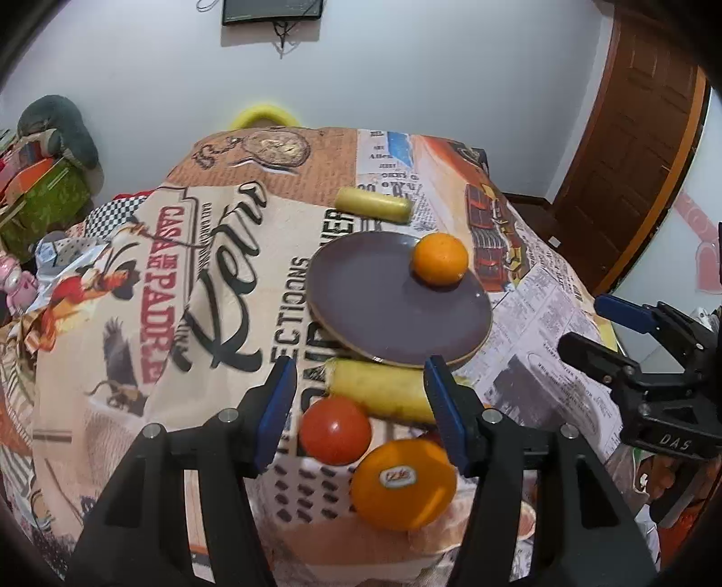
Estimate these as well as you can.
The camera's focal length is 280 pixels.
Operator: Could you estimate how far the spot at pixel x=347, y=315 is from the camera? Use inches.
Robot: About 9.9 in
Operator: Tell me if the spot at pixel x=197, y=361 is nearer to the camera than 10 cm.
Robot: No
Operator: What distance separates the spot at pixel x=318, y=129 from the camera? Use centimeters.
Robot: About 53.3 cm
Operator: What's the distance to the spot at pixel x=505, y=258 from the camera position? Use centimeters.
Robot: About 35.9 cm
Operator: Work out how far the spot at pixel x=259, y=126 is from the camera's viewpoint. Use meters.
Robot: About 1.014 m
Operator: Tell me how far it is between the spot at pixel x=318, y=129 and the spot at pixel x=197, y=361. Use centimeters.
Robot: About 53.4 cm
